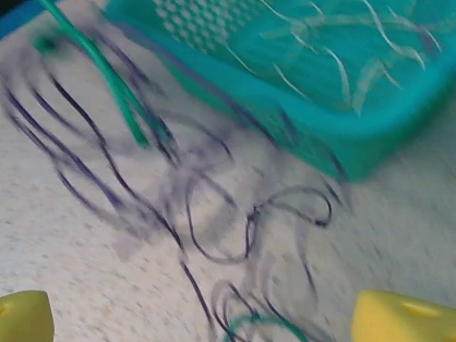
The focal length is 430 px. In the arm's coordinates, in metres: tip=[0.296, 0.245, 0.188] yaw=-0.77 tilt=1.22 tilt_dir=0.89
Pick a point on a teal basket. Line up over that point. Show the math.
Teal basket: pixel (230, 4)
Where the gripper would land: below the picture
Gap right in the picture ≈ 0.004 m
Gap up in the picture ≈ 0.355 m
Picture right, in the arm's axes = (cos(yaw), sin(yaw)) = (cos(-0.77), sin(-0.77)) = (0.718, -0.696)
Picture up, in the arm's axes = (-sin(yaw), cos(yaw)) = (0.696, 0.718)
Move = gap right × picture right + gap up × picture up = 0.004 × (0.718, -0.696) + 0.355 × (0.696, 0.718) = (0.250, 0.252) m
New position = tip + move = (0.296, 0.245) + (0.250, 0.252) = (0.546, 0.497) m
Length of the move = √(0.250² + 0.252²) = 0.355 m
Lined up already (within 0.02 m)? 0.355 ≥ 0.02, so no
